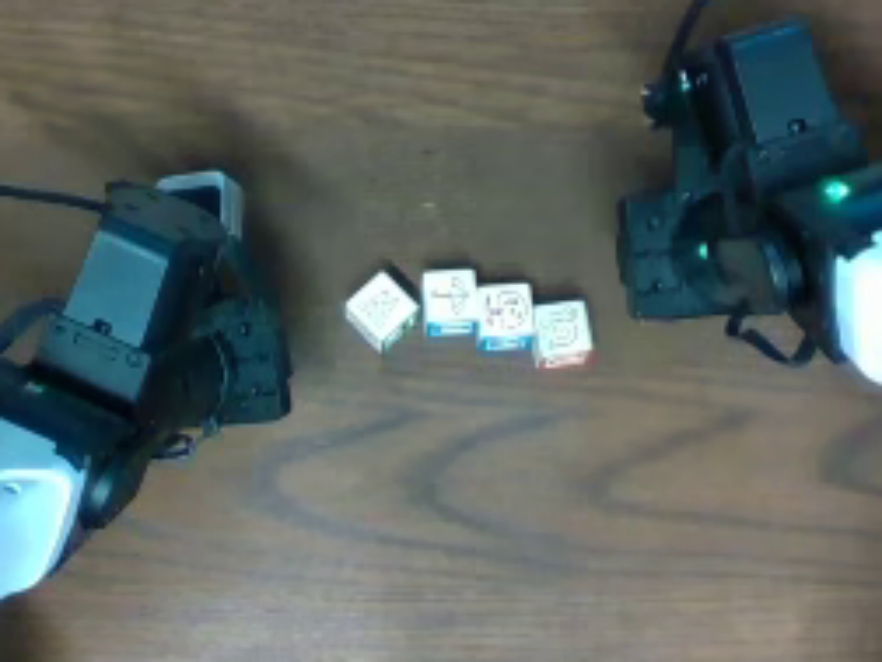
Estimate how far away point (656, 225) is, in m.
0.803
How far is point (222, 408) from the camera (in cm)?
80.9
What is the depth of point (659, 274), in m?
0.802
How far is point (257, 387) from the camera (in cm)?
80.5
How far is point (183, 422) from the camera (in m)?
0.765
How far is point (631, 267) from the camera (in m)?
0.799
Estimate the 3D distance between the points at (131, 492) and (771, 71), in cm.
33.0
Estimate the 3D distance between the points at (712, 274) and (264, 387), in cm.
22.7
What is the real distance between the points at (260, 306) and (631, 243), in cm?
18.8
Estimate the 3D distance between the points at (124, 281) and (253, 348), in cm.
13.4
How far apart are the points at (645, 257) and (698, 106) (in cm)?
10.7
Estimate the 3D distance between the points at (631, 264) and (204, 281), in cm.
22.2
